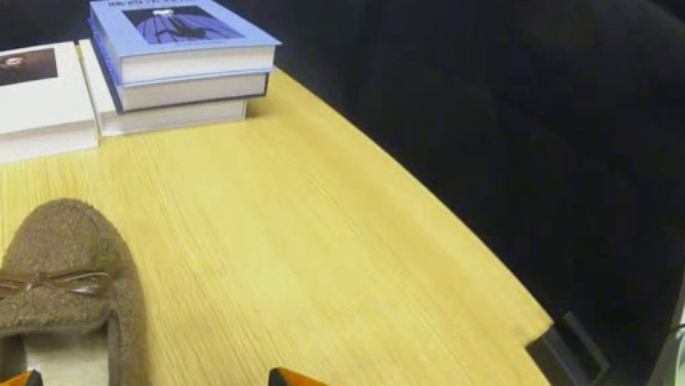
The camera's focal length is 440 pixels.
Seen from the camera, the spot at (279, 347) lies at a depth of 25.9 cm.
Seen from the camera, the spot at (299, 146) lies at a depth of 46.7 cm.
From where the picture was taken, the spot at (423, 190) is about 45.7 cm away.
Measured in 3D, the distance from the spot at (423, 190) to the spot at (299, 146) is 14.2 cm.
